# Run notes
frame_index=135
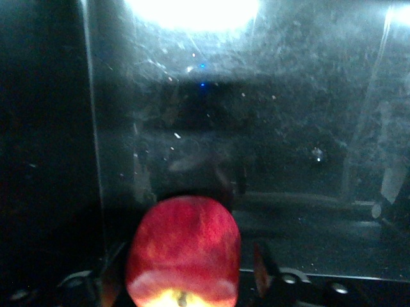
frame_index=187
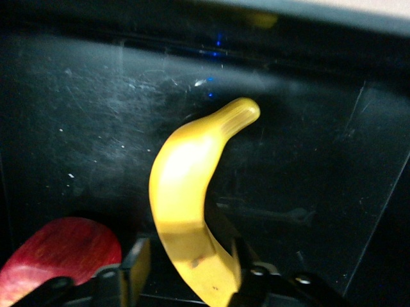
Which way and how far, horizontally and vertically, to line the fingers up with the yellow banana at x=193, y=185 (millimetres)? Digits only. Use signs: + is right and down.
[+2, -44]

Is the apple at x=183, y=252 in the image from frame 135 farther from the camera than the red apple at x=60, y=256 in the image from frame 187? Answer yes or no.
no

